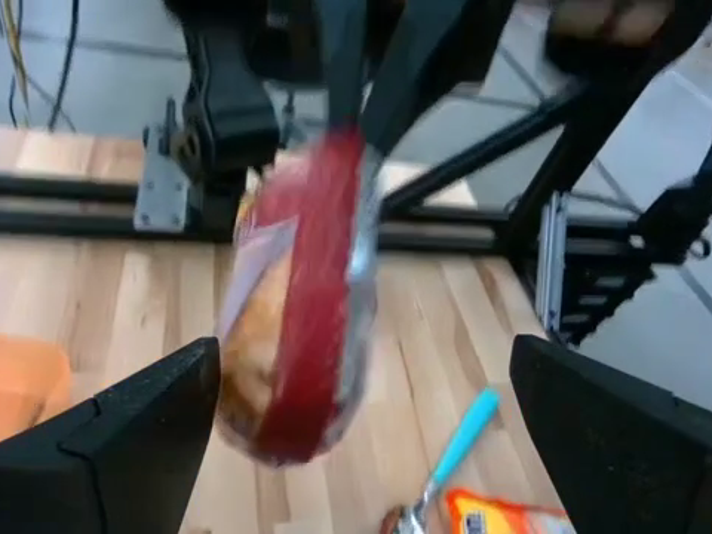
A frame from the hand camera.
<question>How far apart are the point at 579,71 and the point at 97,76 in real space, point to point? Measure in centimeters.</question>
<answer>259.0</answer>
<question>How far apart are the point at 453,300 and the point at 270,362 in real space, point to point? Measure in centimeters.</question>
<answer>46.7</answer>
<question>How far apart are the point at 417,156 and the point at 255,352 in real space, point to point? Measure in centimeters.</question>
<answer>238.0</answer>
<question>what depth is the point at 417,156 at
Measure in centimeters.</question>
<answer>239.3</answer>
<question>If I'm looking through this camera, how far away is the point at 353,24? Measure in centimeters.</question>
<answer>14.5</answer>
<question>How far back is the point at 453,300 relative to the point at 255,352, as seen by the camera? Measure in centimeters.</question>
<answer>44.7</answer>
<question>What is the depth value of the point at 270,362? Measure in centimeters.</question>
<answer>10.0</answer>
